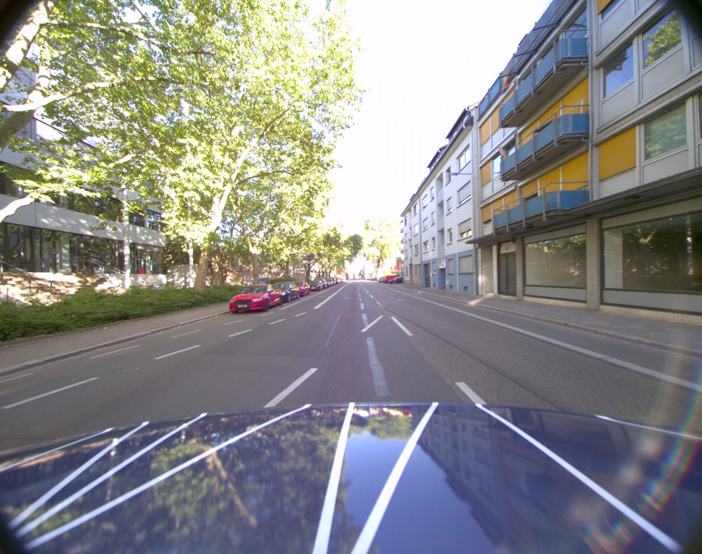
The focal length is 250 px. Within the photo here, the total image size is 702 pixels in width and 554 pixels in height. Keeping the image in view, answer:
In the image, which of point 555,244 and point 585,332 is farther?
point 555,244

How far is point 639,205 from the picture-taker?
24.5 feet

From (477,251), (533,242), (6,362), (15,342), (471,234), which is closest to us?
(6,362)

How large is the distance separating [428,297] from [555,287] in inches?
317

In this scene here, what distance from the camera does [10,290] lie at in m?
11.2

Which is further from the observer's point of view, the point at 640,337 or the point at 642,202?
the point at 642,202

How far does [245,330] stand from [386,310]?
6455mm

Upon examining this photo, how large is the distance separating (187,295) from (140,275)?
16027 mm

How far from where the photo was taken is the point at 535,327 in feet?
26.5

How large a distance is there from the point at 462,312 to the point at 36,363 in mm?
13307

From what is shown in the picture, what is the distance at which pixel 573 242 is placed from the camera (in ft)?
36.6

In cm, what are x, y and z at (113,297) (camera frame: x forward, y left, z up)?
(1029, 997, -76)

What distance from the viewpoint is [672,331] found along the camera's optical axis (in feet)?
21.3

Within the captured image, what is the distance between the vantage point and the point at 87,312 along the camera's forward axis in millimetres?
8490

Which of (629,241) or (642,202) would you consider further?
(629,241)

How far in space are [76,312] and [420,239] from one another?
31532 millimetres

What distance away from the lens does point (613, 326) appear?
286 inches

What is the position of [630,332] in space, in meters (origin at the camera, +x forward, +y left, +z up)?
(6.55, -7.37, -1.39)

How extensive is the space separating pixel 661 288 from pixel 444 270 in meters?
14.8

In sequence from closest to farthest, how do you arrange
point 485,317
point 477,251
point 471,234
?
point 485,317 < point 477,251 < point 471,234

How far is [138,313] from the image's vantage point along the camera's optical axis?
10164 millimetres

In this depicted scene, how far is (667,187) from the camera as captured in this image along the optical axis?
238 inches

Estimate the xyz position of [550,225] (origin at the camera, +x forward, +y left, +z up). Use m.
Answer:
(10.38, -8.35, 2.27)
